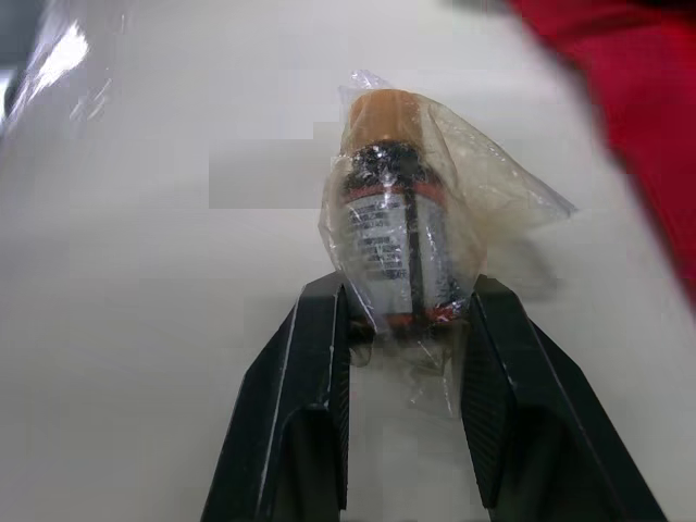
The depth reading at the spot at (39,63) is 6.4 inches.
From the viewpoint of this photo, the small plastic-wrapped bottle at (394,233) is 3.2 inches away.
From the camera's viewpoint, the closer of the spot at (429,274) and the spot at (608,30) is the spot at (429,274).
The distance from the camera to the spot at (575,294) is 4.7 inches.
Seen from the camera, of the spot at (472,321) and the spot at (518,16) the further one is the spot at (518,16).
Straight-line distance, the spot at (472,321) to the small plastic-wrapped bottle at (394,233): 0.8 inches.
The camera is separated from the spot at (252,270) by 4.9 inches.
